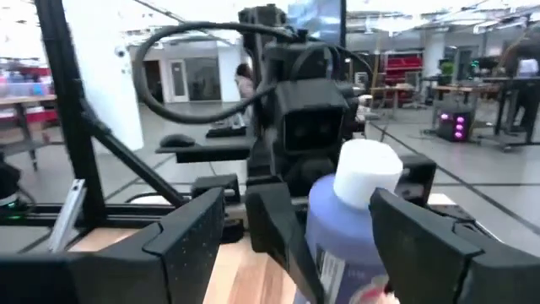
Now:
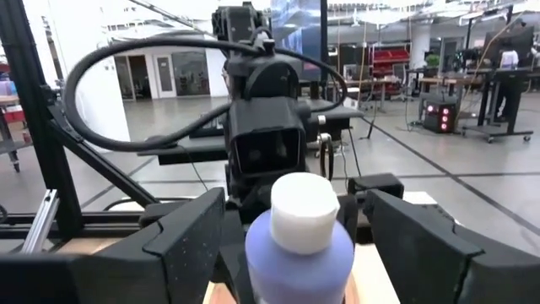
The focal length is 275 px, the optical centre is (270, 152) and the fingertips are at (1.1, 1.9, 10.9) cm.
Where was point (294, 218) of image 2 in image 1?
[361, 175]
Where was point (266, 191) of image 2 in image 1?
[310, 166]
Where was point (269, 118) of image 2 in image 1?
[317, 96]
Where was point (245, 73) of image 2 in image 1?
[283, 57]
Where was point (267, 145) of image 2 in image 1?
[312, 123]
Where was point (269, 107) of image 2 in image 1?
[315, 87]
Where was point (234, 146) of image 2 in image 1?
[282, 123]
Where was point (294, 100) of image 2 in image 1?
[336, 82]
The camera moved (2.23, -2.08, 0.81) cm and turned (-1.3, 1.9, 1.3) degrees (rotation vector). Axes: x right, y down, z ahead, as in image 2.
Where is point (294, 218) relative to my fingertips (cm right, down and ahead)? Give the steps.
Match in image 1: (361, 175)
Lens distortion: small
With the camera's turn undone = (361, 175) rotated by (1.3, -1.9, -1.3) degrees = (351, 167)
Disparity in x = 351 - 294 = 57 px
Pixels from centre = 351 - 270 = 81 px
Depth = (focal length * move right - pixels from centre * move ahead) / disparity = (275 * 2.23 - 81 * 0.81) / 57 = (613.25 - 65.61) / 57 = 547.64 / 57 = 9.6 cm
Right of the camera = (x - centre x) * depth / focal length = (294 - 270) * 9.6 / 275 = 0.8 cm
Down from the camera = (y - centre y) * depth / focal length = (218 - 152) * 9.6 / 275 = 2.3 cm
Offset = (right, down, depth) - fingertips = (0.8, 2.3, 9.6) - (1.1, 1.9, 10.9) = (-0.3, 0.4, -1.3) cm
Is that point where the fingertips would close? yes
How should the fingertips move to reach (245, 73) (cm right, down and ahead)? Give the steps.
Match in image 1: (283, 57)
Lens distortion: small
With the camera's turn undone = (283, 57) rotated by (1.3, -1.9, -1.3) degrees = (272, 50)
Disparity in x = 272 - 245 = 27 px
Pixels from centre = 272 - 270 = 2 px
Depth = (focal length * move right - pixels from centre * move ahead) / disparity = (275 * 2.23 - 2 * 0.81) / 27 = (613.25 - 1.62) / 27 = 611.63 / 27 = 22.7 cm
Right of the camera = (x - centre x) * depth / focal length = (245 - 270) * 22.7 / 275 = -2.1 cm
Down from the camera = (y - centre y) * depth / focal length = (73 - 152) * 22.7 / 275 = -6.5 cm
Offset = (right, down, depth) - fingertips = (-2.1, -6.5, 22.7) - (1.1, 1.9, 10.9) = (-3.2, -8.4, 11.8) cm
Is that point where the fingertips would close? no
